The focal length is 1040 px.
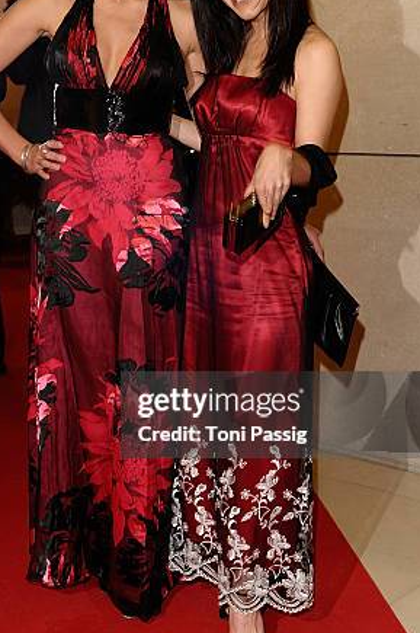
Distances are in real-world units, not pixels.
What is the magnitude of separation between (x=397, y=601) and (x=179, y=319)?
36.1 inches

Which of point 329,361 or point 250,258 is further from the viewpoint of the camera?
point 329,361

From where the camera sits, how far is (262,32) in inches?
90.3

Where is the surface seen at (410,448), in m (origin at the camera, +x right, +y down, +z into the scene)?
(0.66, 0.43, 3.45)

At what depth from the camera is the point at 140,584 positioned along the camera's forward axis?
2.57 meters

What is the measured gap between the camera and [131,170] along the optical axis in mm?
2413

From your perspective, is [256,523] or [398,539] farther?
[398,539]

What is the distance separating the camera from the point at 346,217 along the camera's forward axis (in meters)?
3.42

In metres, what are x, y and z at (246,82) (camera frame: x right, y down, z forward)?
(0.08, -0.51, 2.26)

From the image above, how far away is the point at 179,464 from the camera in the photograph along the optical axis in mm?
2549

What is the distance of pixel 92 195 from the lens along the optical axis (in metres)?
2.42

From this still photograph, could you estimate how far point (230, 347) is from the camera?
232 centimetres

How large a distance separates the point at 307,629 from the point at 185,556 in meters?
0.34

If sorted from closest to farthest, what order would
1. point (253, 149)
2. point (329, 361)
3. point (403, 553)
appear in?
1. point (253, 149)
2. point (403, 553)
3. point (329, 361)

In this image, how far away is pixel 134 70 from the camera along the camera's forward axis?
2.39m

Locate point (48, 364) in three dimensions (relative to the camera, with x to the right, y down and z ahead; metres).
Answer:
(-0.39, 0.12, 2.52)

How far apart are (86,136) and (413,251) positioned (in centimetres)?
129

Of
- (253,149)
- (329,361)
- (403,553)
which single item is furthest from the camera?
(329,361)

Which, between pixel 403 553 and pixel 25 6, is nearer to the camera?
pixel 25 6

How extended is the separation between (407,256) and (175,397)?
1138 millimetres

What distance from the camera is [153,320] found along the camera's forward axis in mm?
2470

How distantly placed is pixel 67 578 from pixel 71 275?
80cm

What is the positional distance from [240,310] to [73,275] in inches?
16.7
